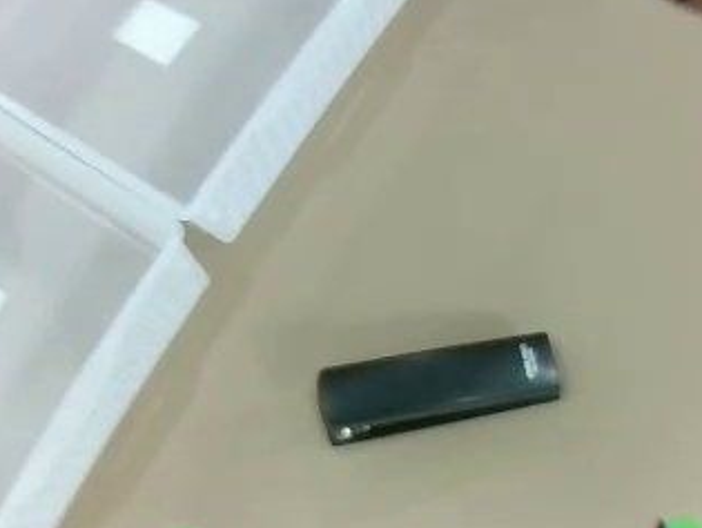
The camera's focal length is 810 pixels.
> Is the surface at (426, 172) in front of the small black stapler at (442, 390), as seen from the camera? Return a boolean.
False
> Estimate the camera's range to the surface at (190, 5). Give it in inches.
Looks like 19.9 inches.
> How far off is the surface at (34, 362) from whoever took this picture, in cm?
Somewhere near 45.1 centimetres.
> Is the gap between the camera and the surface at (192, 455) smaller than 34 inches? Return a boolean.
True
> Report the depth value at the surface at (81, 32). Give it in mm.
I'd say 518 millimetres.
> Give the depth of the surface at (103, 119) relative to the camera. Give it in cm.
Depth: 49.3 centimetres.
